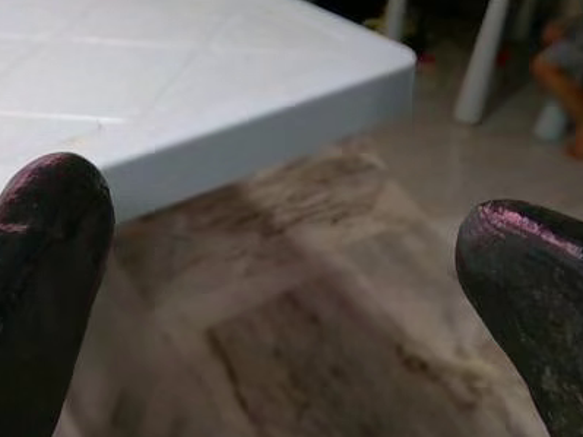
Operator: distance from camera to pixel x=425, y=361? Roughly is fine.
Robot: 1135 millimeters
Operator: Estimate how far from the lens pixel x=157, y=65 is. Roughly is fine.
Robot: 386 millimeters
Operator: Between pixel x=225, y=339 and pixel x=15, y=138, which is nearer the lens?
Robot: pixel x=15, y=138
